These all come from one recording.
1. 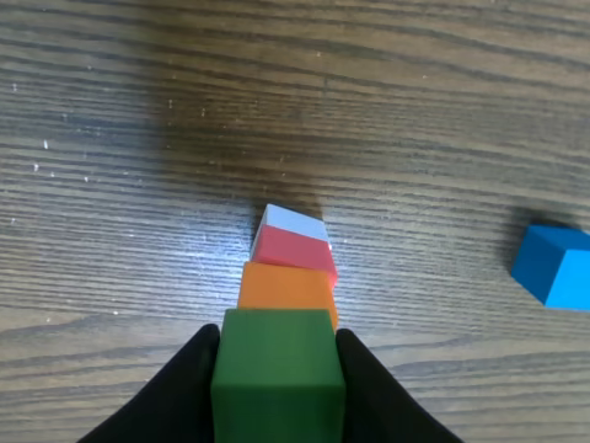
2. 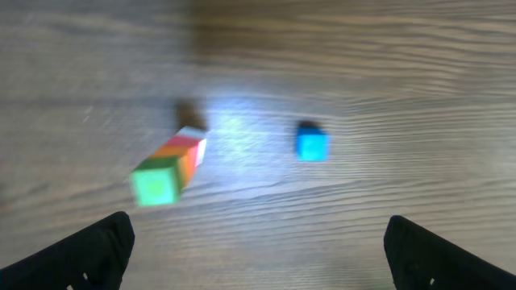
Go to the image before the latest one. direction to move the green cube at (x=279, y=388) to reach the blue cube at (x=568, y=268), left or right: right
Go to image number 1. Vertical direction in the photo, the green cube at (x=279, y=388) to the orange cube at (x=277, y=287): up.
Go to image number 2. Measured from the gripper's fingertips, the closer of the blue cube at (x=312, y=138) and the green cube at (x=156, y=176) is the green cube.
